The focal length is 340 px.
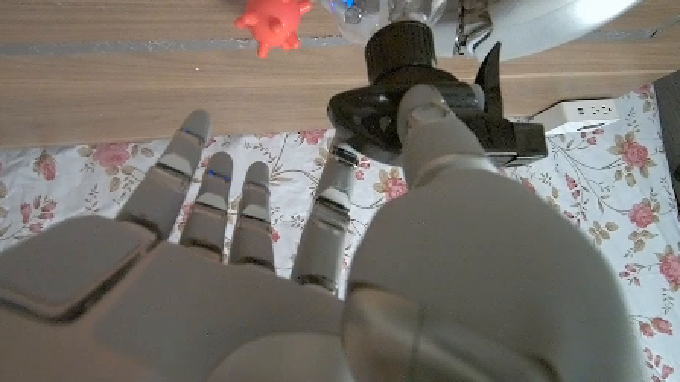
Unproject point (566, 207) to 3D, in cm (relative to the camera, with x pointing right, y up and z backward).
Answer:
(49.1, -3.4, -83.4)

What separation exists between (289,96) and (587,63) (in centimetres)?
50.1

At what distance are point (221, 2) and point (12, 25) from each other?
19.9 cm

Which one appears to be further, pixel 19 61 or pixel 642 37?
pixel 642 37

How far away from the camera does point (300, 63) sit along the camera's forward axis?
0.443 meters

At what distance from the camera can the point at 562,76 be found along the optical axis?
2.181ft

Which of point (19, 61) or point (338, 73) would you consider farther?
point (338, 73)

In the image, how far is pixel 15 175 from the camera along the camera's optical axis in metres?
0.496

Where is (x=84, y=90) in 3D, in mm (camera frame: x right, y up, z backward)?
(-330, 120, -391)

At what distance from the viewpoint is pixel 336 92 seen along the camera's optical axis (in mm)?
542

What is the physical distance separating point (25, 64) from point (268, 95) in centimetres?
29.8

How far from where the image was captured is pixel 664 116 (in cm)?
176.4

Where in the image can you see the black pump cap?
(405, 72)

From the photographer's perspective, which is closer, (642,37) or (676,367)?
(642,37)

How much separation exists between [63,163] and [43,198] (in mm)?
63

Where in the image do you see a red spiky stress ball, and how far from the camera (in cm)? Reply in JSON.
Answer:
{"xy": [271, 9], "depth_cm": 28.3}

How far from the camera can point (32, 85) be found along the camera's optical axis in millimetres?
359

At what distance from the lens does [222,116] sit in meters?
0.535

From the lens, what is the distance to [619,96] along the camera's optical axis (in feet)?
2.764
